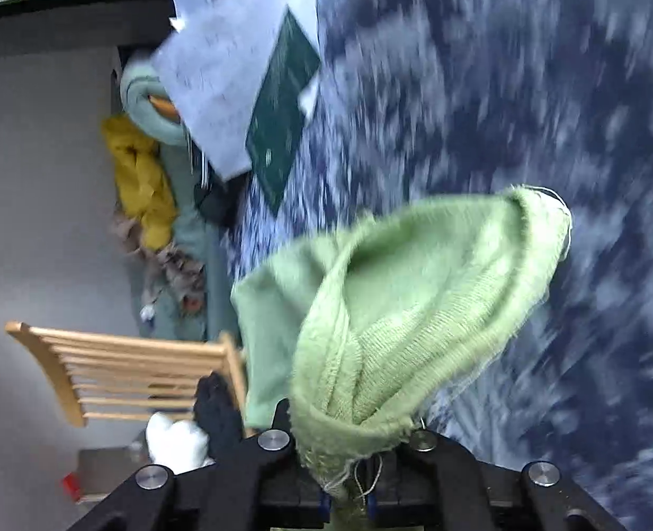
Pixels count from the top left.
more distant of the spot at 631,485 / the wooden chair near 130,371: the wooden chair near 130,371
depth at the mottled cloth near 607,158: 101mm
